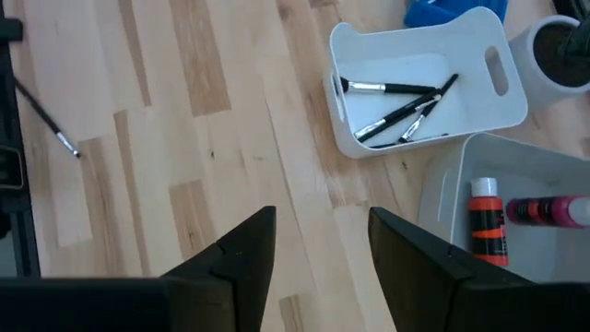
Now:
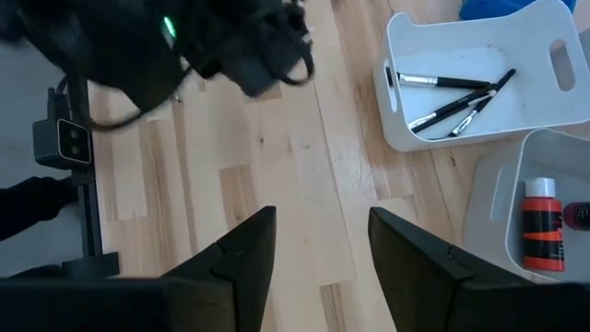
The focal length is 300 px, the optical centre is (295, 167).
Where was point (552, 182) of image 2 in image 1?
[494, 181]
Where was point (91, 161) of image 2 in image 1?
[25, 186]
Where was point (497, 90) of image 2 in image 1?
[442, 95]
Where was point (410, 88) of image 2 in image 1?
[360, 95]
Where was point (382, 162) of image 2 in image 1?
[336, 170]
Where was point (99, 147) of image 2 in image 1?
[34, 169]
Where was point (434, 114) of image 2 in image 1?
[383, 121]
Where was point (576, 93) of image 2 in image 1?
[510, 97]
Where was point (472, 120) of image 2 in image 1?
[420, 125]
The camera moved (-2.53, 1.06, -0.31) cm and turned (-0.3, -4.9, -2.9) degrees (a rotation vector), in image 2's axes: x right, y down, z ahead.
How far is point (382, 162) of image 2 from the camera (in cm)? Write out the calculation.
Match in image 1: (336, 170)
Lens distortion: small
With the camera's turn undone = (336, 170) rotated by (0.3, 4.9, 2.9) degrees = (362, 171)
Parallax in x = 362 - 382 = -20 px
Pixels from centre = 362 - 295 = 67 px
Depth = (focal length * move right - pixels from centre * move ahead) / parallax = (300 * (-2.53) - 67 * (-0.31)) / (-20) = (-759 - (-20.77)) / (-20) = -738.23 / (-20) = 36.9 cm
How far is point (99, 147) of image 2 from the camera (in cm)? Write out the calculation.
Match in image 1: (34, 169)
Lens distortion: small
With the camera's turn undone = (34, 169) rotated by (0.3, 4.9, 2.9) degrees = (76, 156)
Parallax in x = 76 - 99 = -23 px
Pixels from centre = 76 - 295 = -219 px
Depth = (focal length * move right - pixels from centre * move ahead) / parallax = (300 * (-2.53) - (-219) * (-0.31)) / (-23) = (-759 - 67.89) / (-23) = -826.89 / (-23) = 36.0 cm
